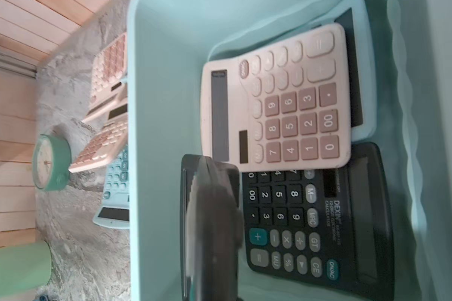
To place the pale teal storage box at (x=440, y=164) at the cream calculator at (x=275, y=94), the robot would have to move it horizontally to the left in the image.
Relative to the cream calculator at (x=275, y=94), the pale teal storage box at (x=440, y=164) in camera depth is closer.
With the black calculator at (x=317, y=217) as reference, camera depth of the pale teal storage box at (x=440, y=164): closer.
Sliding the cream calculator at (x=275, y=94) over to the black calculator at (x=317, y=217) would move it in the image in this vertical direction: down.
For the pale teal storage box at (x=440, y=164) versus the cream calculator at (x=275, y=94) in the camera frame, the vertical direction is down.
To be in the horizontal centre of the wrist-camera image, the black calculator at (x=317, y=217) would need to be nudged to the left.
